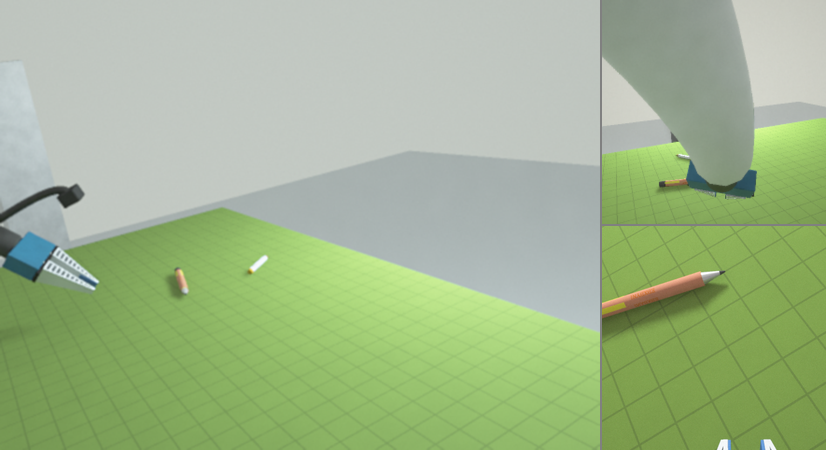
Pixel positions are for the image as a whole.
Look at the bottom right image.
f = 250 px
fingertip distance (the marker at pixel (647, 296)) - 160 mm.
